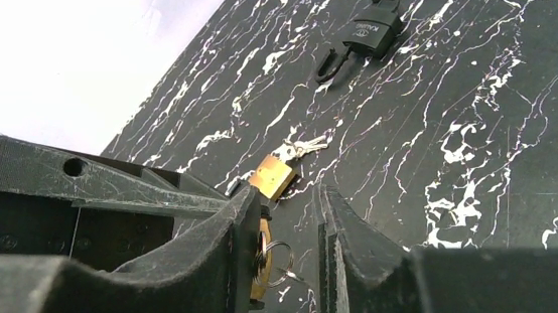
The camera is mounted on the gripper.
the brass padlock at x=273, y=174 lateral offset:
2.5 centimeters left
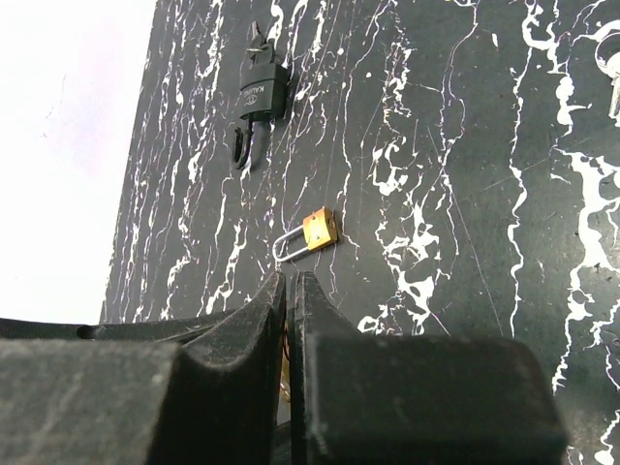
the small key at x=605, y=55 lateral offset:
17.0 centimeters right
